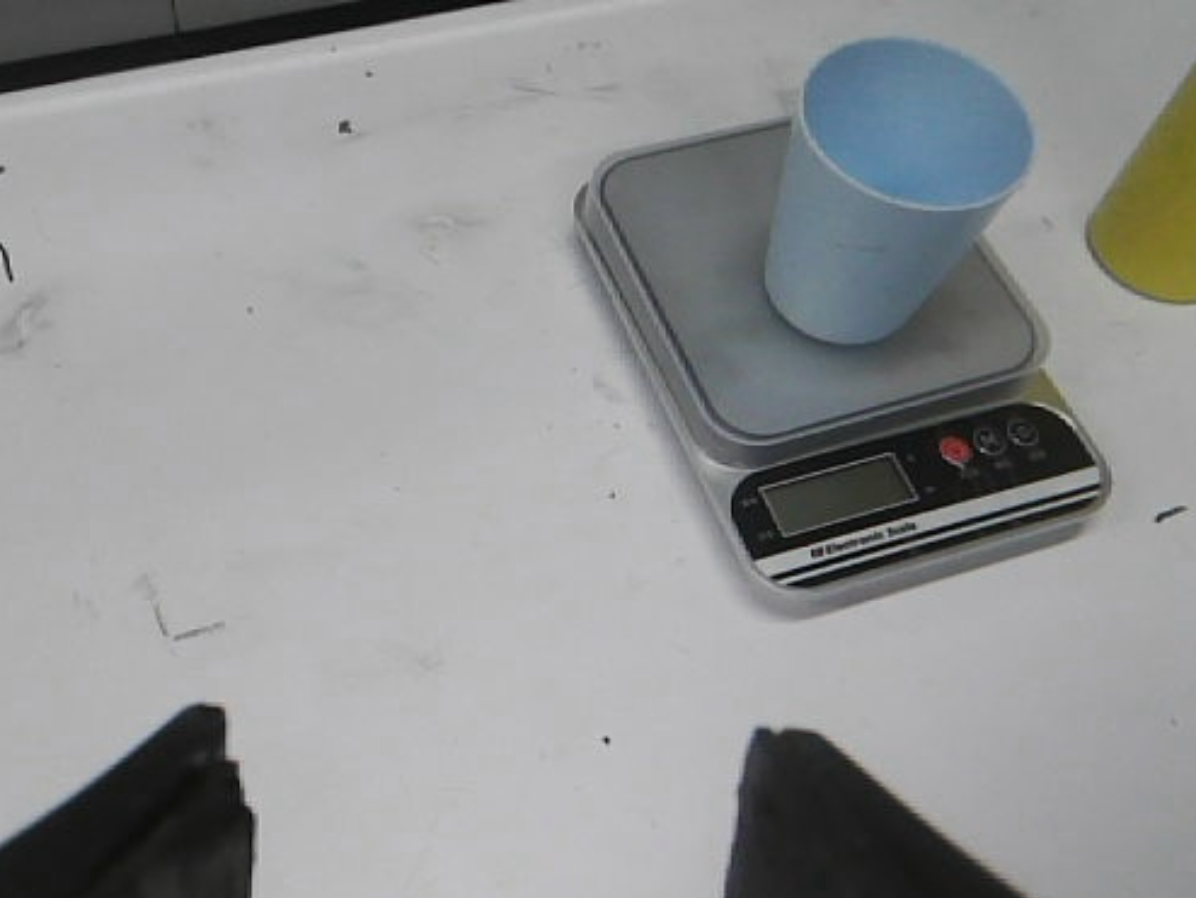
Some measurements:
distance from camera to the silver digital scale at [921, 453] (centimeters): 43.5
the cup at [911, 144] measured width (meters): 0.069
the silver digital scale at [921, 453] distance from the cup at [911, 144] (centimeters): 10.9
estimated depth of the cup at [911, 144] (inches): 16.4
